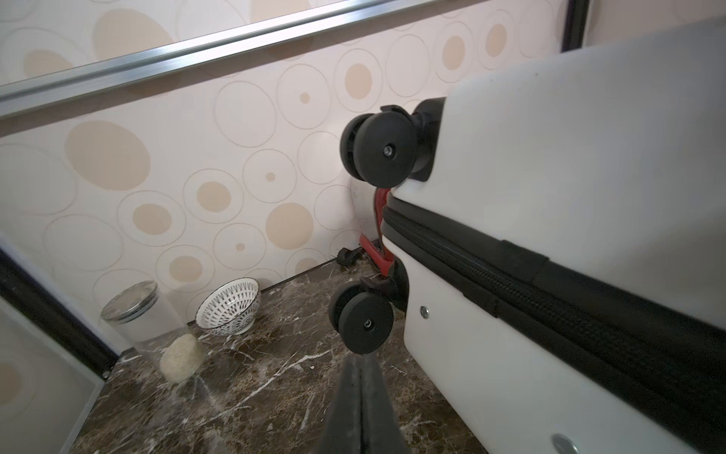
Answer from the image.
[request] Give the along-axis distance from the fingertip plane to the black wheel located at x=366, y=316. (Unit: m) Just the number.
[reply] 0.118
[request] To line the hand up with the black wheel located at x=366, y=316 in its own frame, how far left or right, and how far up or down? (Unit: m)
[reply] right 0.006, down 0.093
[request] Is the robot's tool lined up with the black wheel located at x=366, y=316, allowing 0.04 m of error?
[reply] No.
